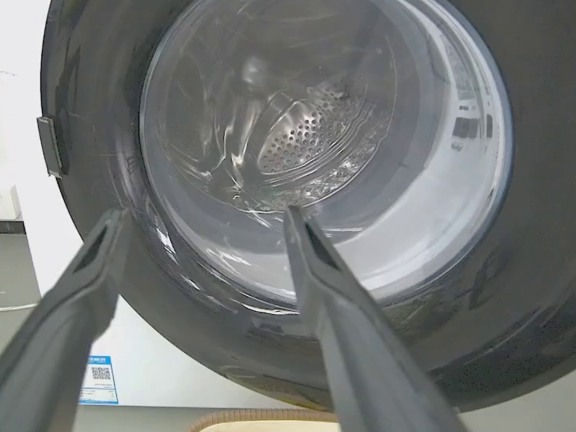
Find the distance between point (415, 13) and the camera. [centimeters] 37.6
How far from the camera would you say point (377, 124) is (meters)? 0.455
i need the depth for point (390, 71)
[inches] 16.7
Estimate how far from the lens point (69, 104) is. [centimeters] 32.2
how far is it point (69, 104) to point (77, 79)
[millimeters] 24
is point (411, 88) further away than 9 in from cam Yes.
